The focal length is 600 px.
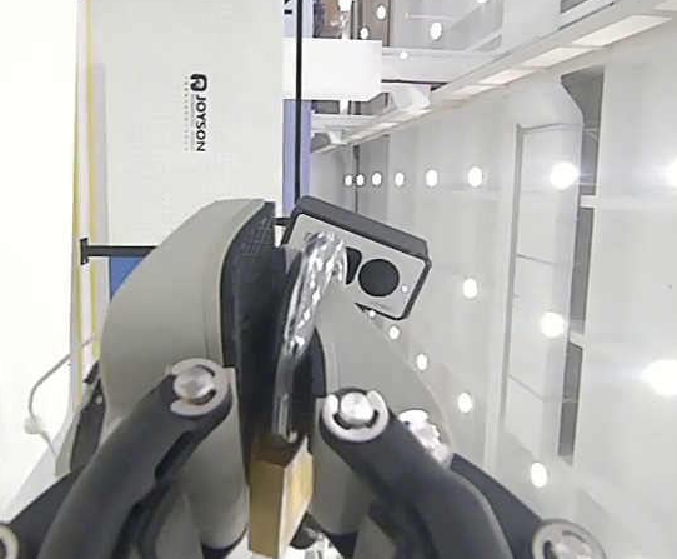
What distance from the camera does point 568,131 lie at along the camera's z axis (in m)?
5.385

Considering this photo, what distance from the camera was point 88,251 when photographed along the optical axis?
3161mm

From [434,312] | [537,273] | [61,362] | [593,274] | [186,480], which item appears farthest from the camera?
[434,312]

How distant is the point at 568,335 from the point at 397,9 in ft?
13.759

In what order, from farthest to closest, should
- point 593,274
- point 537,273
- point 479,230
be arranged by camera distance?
1. point 479,230
2. point 537,273
3. point 593,274

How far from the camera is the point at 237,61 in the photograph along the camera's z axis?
2981mm

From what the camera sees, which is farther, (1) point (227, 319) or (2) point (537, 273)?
(2) point (537, 273)

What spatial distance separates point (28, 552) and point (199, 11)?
3218 mm

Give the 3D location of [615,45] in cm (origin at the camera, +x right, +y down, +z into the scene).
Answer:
(224.2, -189.2, 491.3)

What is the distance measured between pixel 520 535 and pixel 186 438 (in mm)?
47

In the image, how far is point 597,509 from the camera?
208.02 inches

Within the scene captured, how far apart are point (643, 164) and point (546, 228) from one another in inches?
42.85

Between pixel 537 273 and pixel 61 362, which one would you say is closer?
pixel 61 362

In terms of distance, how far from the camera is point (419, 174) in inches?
281.18

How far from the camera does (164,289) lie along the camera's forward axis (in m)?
0.104

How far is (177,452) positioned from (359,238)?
0.185 m

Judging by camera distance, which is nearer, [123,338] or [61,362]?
[123,338]

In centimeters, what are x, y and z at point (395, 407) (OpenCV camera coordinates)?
(1.0, 2.1, 10.3)

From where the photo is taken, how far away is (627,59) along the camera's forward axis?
4.835 m

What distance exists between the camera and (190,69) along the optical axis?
2954 millimetres

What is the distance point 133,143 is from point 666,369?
164.97 inches

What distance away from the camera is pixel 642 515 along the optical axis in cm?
492.8

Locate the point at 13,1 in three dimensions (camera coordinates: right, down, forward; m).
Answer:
(-0.254, -0.217, 0.437)
